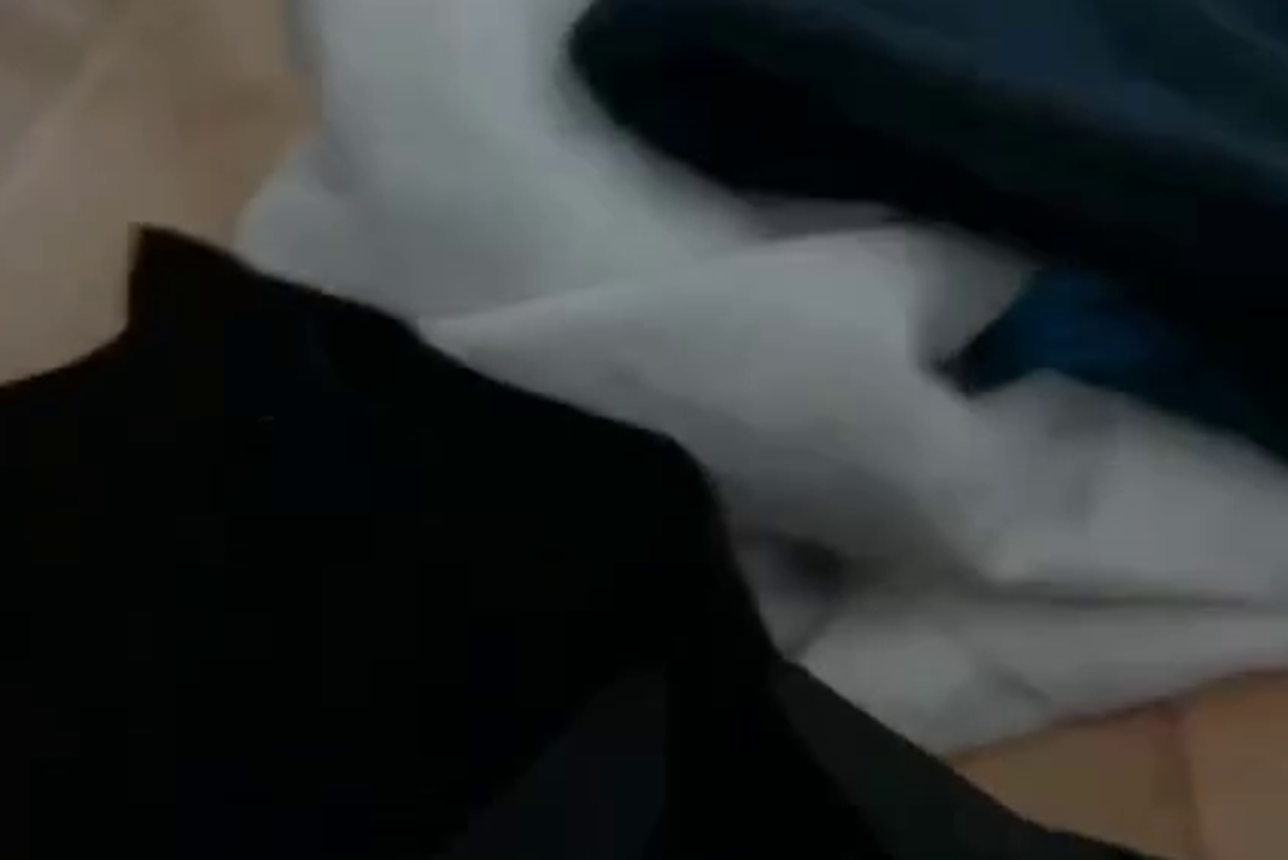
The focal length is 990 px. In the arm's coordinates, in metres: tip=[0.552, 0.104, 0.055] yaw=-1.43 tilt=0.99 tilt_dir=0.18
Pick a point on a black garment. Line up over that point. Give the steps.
Black garment: at (1277, 147)
Going straight down, the gripper lands at: (711, 853)
Error right in the image: about 0.071 m
Error up in the image: about 0.056 m
Image right, in the arm's axes = (cos(yaw), sin(yaw)) = (cos(-1.43), sin(-1.43)) = (0.140, -0.990)
Image up, in the arm's axes = (-sin(yaw), cos(yaw)) = (0.990, 0.140)
Move = error right * image right + error up * image up = 0.071 * (0.140, -0.990) + 0.056 * (0.990, 0.140) = (0.065, -0.062) m
Goal = tip + move = (0.552, 0.104) + (0.065, -0.062) = (0.617, 0.042) m
Distance to move = sqrt(0.065^2 + (-0.062)^2) = 0.090 m
Lined up before moving (within 0.02 m)? 0.090 >= 0.02, so no
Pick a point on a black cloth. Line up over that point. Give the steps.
Black cloth: at (238, 727)
Going straight down, the gripper lands at: (711, 853)
Error right in the image: about -0.076 m
Error up in the image: about 0.019 m
Image right, in the arm's axes = (cos(yaw), sin(yaw)) = (cos(-1.43), sin(-1.43)) = (0.140, -0.990)
Image up, in the arm's axes = (-sin(yaw), cos(yaw)) = (0.990, 0.140)
Move = error right * image right + error up * image up = -0.076 * (0.140, -0.990) + 0.019 * (0.990, 0.140) = (0.008, 0.078) m
Goal = tip + move = (0.552, 0.104) + (0.008, 0.078) = (0.560, 0.182) m
Distance to move = sqrt(0.008^2 + 0.078^2) = 0.078 m
Lined up before moving (within 0.02 m)? 0.078 >= 0.02, so no
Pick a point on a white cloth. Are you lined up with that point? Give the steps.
White cloth: at (1095, 560)
Going straight down, the gripper lands at: (711, 853)
Error right in the image: about 0.058 m
Error up in the image: about 0.031 m
Image right, in the arm's axes = (cos(yaw), sin(yaw)) = (cos(-1.43), sin(-1.43)) = (0.140, -0.990)
Image up, in the arm's axes = (-sin(yaw), cos(yaw)) = (0.990, 0.140)
Move = error right * image right + error up * image up = 0.058 * (0.140, -0.990) + 0.031 * (0.990, 0.140) = (0.039, -0.053) m
Goal = tip + move = (0.552, 0.104) + (0.039, -0.053) = (0.591, 0.051) m
Distance to move = sqrt(0.039^2 + (-0.053)^2) = 0.066 m
Lined up (within 0.02 m)? 0.066 >= 0.02, so no
